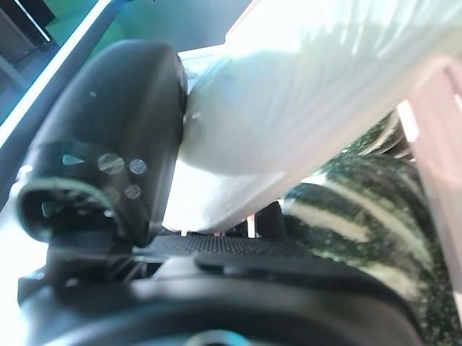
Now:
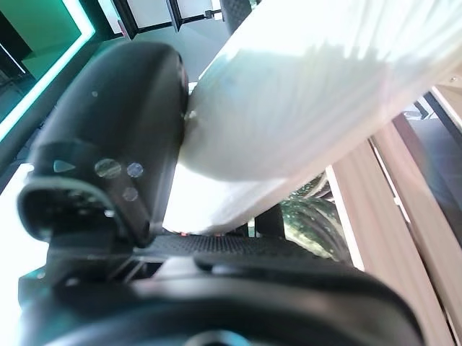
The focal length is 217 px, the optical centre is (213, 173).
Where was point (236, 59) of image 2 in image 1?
moved
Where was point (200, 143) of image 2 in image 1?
moved
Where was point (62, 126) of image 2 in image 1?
on the gripper
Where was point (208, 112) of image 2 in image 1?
moved
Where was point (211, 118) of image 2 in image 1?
moved
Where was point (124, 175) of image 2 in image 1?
on the gripper
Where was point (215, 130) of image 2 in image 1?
moved
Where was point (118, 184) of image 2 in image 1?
on the gripper
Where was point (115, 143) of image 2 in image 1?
on the gripper
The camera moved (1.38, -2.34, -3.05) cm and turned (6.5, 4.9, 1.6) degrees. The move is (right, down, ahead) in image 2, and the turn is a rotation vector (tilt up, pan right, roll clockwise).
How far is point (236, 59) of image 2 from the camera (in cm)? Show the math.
In image 1: it moved, so can't triangulate
Depth by eye ≈ 8.2 cm
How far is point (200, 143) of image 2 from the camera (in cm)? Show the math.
In image 1: it moved, so can't triangulate
Depth by eye ≈ 8.7 cm
